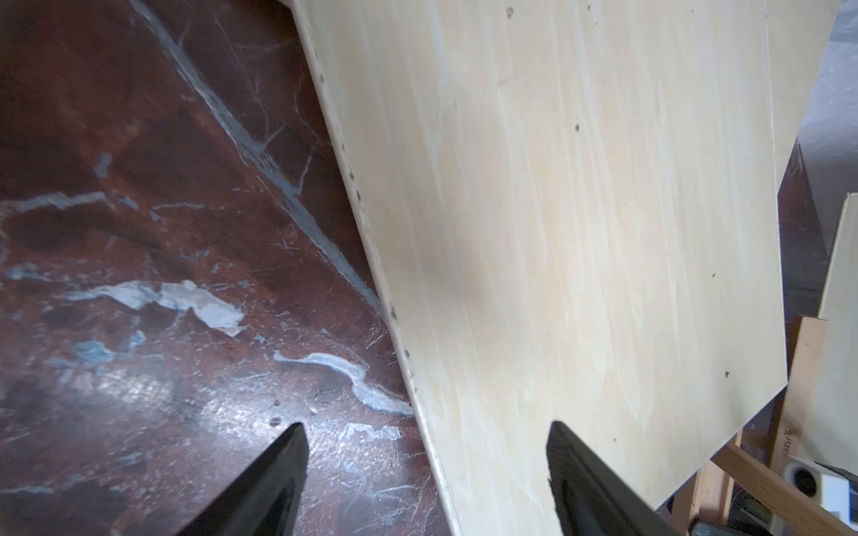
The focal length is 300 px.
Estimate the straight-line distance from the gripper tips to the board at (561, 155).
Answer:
12.9 cm.
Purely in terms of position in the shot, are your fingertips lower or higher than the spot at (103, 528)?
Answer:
Higher.
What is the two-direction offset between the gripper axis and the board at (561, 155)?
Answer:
6.5 cm to the right, 6.8 cm up.
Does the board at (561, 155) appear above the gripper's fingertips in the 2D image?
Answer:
Yes.
